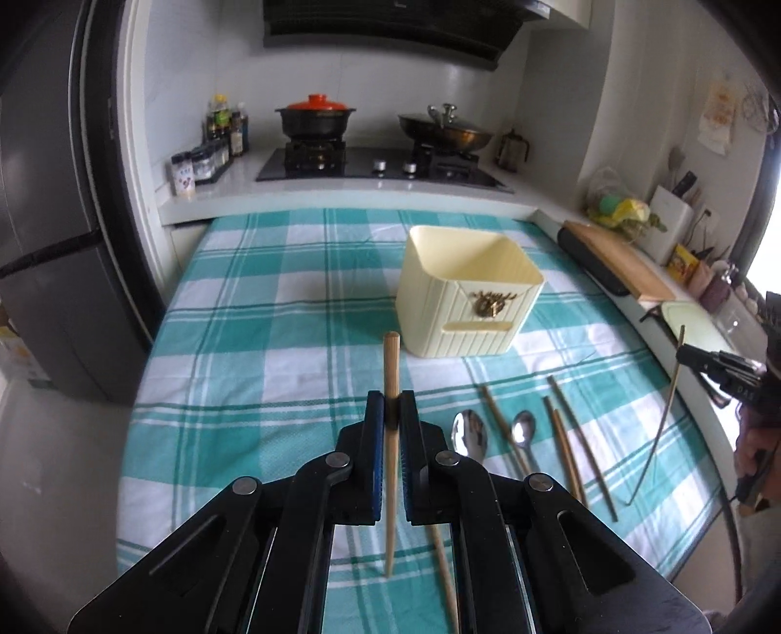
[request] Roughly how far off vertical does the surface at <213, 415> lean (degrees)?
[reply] About 90°
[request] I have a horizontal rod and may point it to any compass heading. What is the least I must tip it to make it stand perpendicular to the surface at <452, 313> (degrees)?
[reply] About 2°
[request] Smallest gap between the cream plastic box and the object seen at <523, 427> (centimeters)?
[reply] About 10.1 cm
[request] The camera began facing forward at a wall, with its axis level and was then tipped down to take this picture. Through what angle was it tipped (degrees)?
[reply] About 43°
